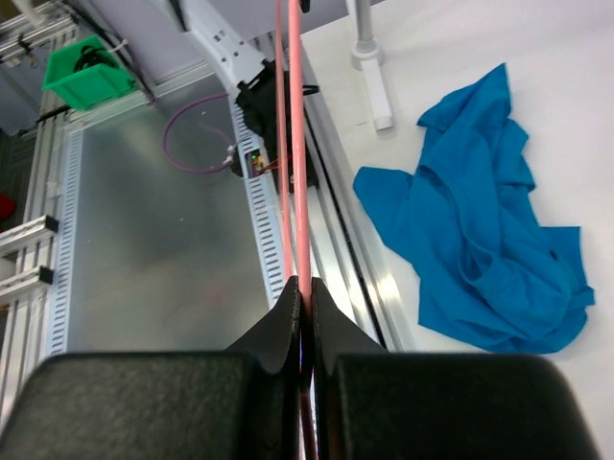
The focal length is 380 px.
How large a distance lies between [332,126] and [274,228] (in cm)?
20.3

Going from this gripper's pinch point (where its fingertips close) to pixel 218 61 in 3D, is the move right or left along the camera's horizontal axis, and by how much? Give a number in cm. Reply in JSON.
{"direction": "left", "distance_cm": 12.0}

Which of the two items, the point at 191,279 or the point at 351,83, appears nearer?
the point at 191,279

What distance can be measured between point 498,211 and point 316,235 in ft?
0.795

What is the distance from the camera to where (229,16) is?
736 mm

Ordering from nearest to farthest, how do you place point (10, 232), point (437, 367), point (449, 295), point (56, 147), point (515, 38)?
1. point (437, 367)
2. point (449, 295)
3. point (515, 38)
4. point (10, 232)
5. point (56, 147)

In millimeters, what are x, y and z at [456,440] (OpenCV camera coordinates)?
(11, 16, 28)

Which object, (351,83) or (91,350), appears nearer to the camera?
(91,350)

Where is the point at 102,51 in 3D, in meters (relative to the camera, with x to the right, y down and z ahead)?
(-0.449, -0.394, 0.800)

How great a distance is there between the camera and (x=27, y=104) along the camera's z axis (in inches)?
83.51

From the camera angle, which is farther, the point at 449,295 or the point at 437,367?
the point at 449,295

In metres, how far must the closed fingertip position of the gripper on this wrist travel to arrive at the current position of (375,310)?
0.354

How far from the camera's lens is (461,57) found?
2.053ft

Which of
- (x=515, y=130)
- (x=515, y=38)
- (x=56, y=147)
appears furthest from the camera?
(x=56, y=147)

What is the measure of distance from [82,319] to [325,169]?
0.456m

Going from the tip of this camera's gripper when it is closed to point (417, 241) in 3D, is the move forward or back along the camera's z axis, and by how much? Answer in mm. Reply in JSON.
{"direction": "forward", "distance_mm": 307}

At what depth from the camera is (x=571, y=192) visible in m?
0.482

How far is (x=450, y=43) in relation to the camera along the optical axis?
2.116 ft

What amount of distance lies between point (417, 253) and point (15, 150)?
8.270 feet

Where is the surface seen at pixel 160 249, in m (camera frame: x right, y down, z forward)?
(-0.246, 0.025, 0.613)

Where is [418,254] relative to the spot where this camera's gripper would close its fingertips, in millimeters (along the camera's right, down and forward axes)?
(131, 5, 302)

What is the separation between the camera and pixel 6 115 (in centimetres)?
213.2

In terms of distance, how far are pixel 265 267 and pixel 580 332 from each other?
39.6 centimetres

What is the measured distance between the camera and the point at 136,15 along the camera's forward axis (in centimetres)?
68.3

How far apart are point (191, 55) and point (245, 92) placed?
0.368 metres

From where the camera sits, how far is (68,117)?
0.834 meters

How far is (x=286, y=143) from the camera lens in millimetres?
583
